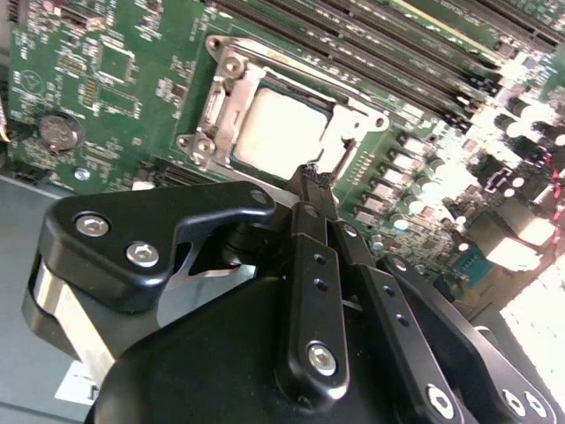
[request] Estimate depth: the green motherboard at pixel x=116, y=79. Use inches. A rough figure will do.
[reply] 7 inches
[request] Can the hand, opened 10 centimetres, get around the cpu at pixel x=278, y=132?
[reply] yes
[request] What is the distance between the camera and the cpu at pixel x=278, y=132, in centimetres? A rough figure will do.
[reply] 19 centimetres
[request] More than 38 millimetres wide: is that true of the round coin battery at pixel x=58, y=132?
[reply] no
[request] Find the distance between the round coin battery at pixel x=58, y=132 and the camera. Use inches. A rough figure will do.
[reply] 8 inches
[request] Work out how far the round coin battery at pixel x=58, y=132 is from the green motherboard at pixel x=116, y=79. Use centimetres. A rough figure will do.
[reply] 5 centimetres
